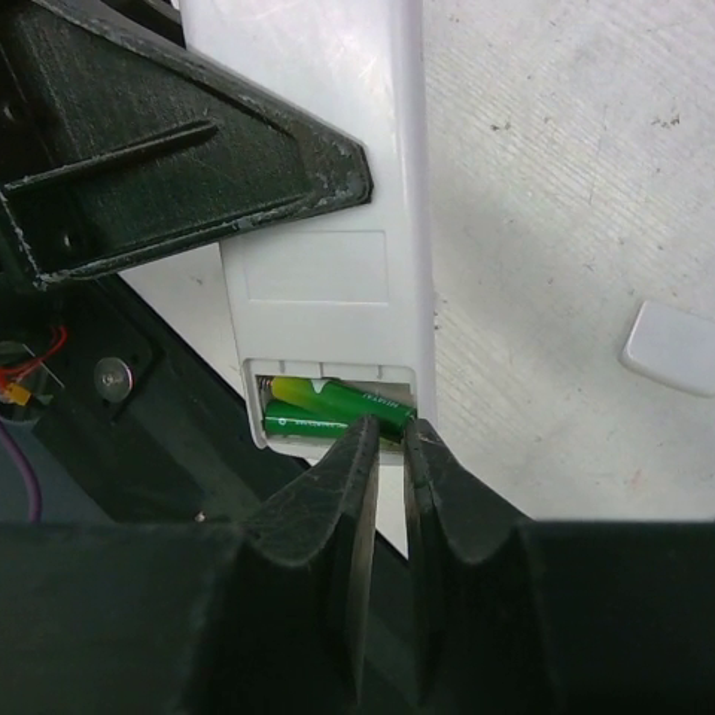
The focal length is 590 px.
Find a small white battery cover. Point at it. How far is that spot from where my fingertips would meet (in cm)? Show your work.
Where the fingertips would meet: pixel (389, 429), depth ≈ 14.9 cm
Small white battery cover: pixel (682, 347), depth ≈ 28.5 cm
Forward = object depth − fingertip depth = 28.5 − 14.9 = 13.6 cm
Right of the fingertips ≈ 14.1 cm
Down from the fingertips ≈ -2.3 cm
Distance = √(forward² + right² + down²) = √(13.6² + 14.1² + (-2.3)²) = 19.7 cm
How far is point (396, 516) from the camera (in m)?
0.341
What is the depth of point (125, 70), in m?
0.126
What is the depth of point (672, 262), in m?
0.282
